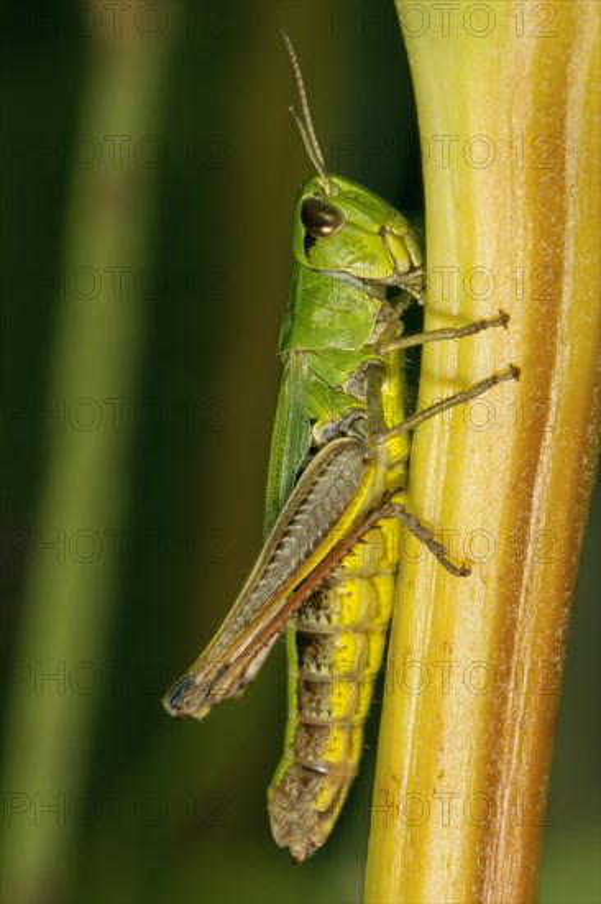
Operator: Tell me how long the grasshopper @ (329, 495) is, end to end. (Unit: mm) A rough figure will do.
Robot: 21
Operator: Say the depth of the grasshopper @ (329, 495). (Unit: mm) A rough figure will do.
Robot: 47
